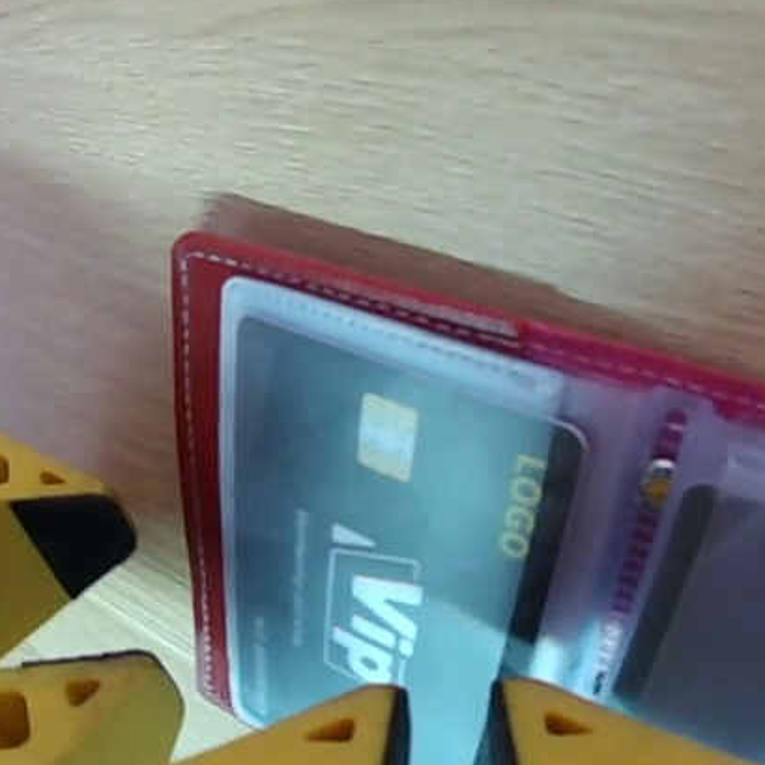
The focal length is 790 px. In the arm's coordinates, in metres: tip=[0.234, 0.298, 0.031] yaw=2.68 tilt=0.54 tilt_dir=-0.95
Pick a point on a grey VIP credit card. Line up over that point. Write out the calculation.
Grey VIP credit card: at (401, 505)
Spot straight below the gripper: (514, 645)
Error right in the image ~ -0.017 m
Error up in the image ~ 0.018 m
Image right, in the arm's axes = (cos(yaw), sin(yaw)) = (cos(2.68), sin(2.68)) = (-0.895, 0.445)
Image up, in the arm's axes = (-sin(yaw), cos(yaw)) = (-0.445, -0.895)
Move = error right * image right + error up * image up = -0.017 * (-0.895, 0.445) + 0.018 * (-0.445, -0.895) = (0.007, -0.024) m
Goal = tip + move = (0.234, 0.298) + (0.007, -0.024) = (0.241, 0.274) m
Distance to move = sqrt(0.007**2 + (-0.024)**2) = 0.025 m
Lined up before the move (within 0.02 m)? 0.025 >= 0.02, so no
